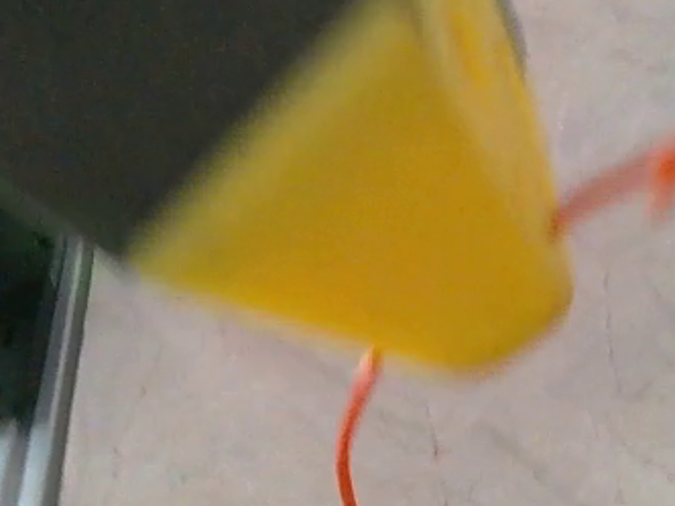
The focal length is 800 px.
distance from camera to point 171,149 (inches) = 2.7
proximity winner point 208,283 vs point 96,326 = point 208,283
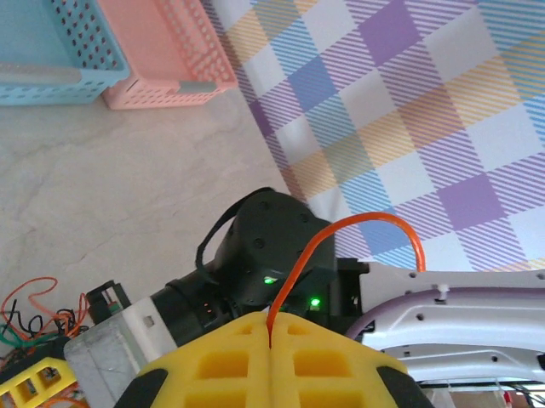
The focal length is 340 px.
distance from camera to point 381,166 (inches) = 26.9
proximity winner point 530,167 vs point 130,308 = point 130,308
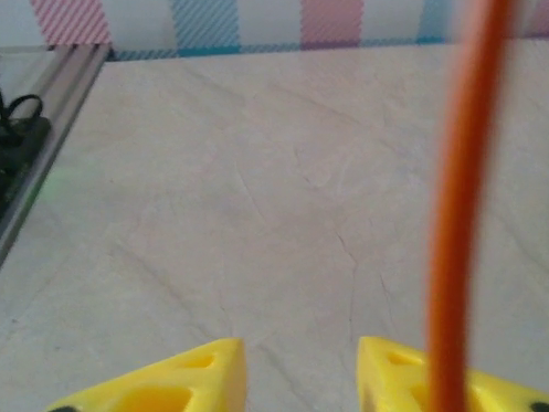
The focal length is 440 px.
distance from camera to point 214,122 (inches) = 17.0
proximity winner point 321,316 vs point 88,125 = point 321,316
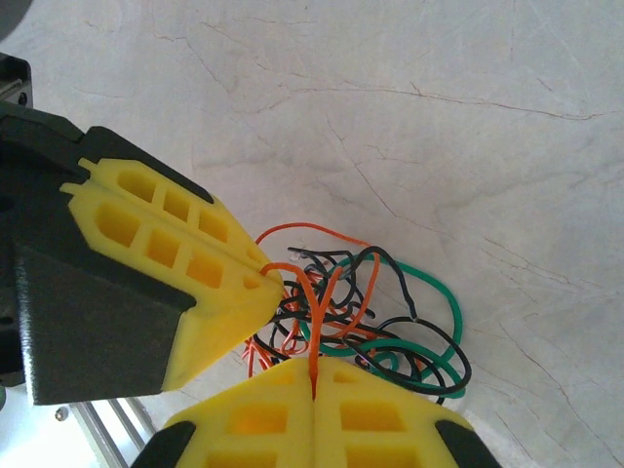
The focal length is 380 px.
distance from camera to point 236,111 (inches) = 8.6
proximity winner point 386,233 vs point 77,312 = point 77,312
